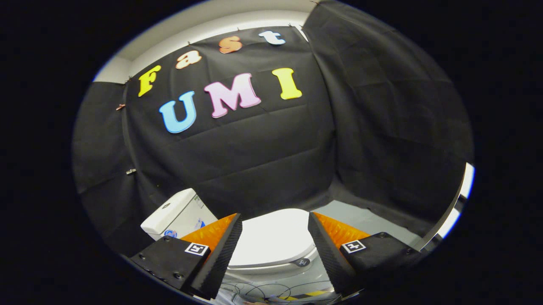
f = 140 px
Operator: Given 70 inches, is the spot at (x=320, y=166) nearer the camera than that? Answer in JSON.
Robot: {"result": true}
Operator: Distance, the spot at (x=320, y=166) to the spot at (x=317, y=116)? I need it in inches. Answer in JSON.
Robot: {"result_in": 17.7}
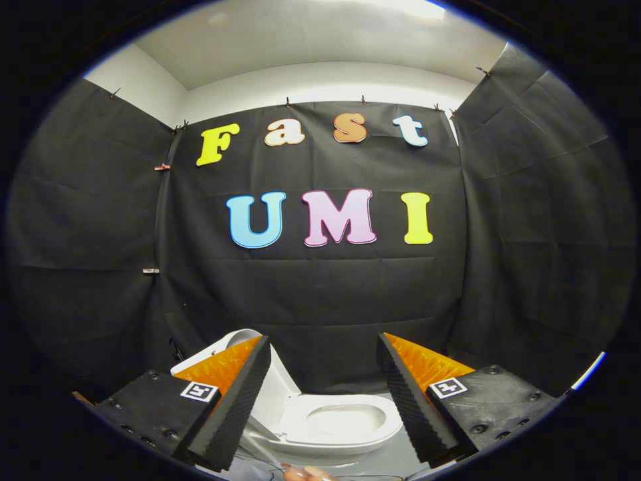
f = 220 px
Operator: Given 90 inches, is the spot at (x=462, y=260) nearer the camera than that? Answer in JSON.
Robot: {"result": true}
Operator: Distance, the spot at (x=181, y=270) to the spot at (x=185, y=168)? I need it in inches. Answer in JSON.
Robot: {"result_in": 31.8}
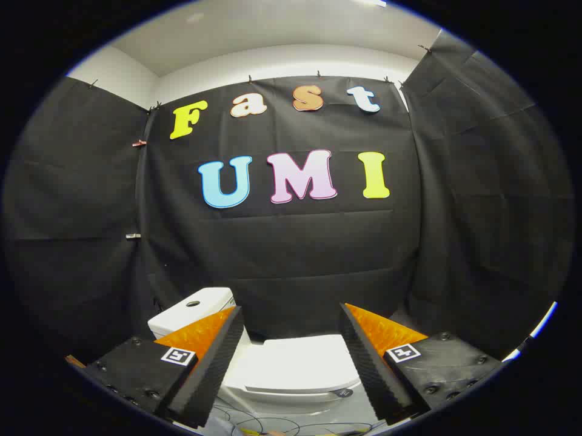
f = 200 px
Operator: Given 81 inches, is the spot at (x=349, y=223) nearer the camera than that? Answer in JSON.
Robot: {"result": true}
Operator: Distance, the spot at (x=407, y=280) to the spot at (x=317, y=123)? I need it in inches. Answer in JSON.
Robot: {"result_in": 49.4}
